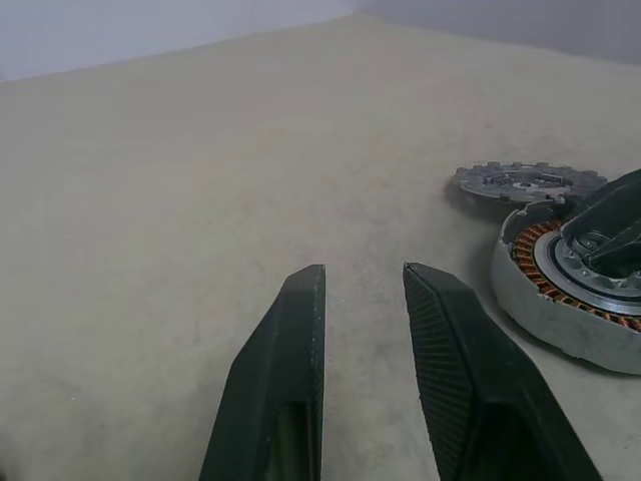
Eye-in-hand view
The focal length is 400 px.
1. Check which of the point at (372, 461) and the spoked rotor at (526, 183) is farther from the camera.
The spoked rotor at (526, 183)
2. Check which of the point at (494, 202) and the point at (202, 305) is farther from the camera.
The point at (494, 202)
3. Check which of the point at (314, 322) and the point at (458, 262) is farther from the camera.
The point at (458, 262)
